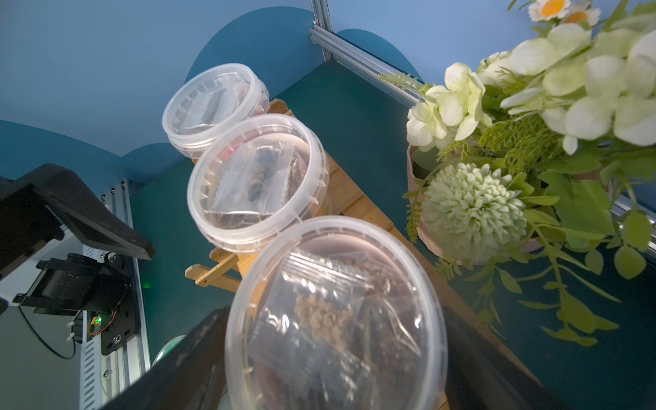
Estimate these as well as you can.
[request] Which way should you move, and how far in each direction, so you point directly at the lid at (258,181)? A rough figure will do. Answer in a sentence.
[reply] To face the lid at (258,181) head-on, the hand should translate 4 centimeters to the left and 4 centimeters up.
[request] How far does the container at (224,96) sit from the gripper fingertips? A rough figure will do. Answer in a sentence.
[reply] Measured at the fingertips, my distance to the container at (224,96) is 14 centimeters.
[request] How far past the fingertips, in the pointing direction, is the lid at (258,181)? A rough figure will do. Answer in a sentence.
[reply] Depth-wise, along the approach, the lid at (258,181) lies in front of the fingers by 4 centimeters.
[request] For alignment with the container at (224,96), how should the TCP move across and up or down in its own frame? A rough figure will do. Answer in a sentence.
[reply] The in-plane displacement from the gripper axis to the container at (224,96) amounts to 7 centimeters to the left and 7 centimeters up.
